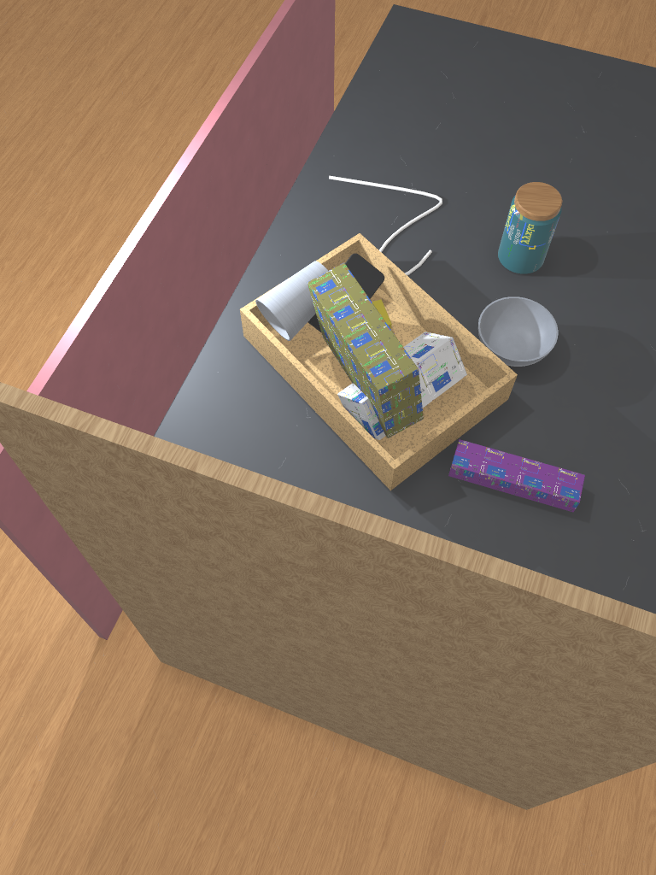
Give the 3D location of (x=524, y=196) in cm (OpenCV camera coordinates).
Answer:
(32.9, -40.3, 137.1)

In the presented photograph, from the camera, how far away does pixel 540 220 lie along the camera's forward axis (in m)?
1.36

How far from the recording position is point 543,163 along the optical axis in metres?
1.62

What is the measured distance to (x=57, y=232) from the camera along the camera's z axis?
242.4cm

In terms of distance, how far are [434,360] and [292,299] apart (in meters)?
0.24

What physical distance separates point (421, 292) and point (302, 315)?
0.697 ft

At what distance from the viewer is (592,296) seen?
4.788 ft

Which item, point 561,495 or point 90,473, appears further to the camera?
point 561,495

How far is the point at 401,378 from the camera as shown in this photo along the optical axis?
3.695 feet

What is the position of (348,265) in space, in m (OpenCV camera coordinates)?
(0.033, -0.287, 1.369)

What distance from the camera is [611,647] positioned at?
29.84 inches

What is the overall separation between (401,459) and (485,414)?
0.20 m

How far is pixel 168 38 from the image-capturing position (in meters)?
2.85

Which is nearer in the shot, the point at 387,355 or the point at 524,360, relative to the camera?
the point at 387,355

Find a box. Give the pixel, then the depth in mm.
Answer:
(517, 475), 1248 mm

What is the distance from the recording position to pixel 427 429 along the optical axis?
1.32 metres

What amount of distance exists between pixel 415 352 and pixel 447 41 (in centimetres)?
88.9

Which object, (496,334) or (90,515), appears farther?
(496,334)
